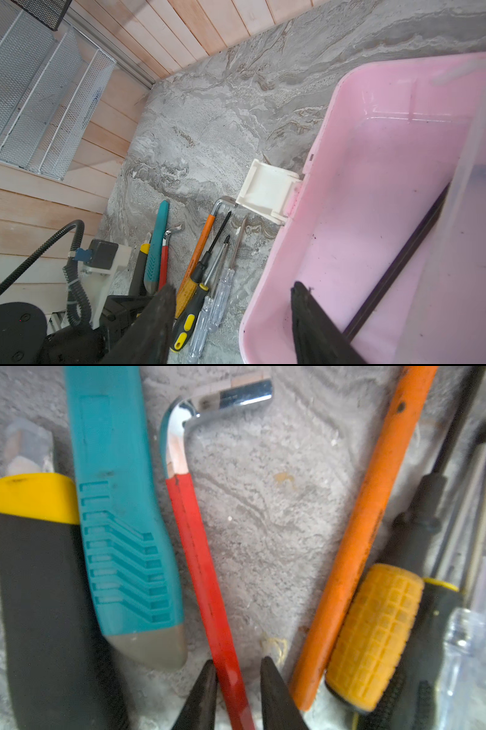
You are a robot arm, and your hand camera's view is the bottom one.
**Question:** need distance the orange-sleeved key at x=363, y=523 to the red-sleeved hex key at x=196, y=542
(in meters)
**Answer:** 0.070

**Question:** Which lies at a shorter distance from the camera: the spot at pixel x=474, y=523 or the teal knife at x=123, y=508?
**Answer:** teal knife at x=123, y=508

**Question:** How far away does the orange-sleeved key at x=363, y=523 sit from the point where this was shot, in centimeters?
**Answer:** 8.8

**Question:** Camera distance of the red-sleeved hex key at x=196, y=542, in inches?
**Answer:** 3.3

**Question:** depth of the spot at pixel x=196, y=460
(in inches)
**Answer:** 3.6

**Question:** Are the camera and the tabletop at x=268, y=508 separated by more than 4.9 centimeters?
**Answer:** Yes

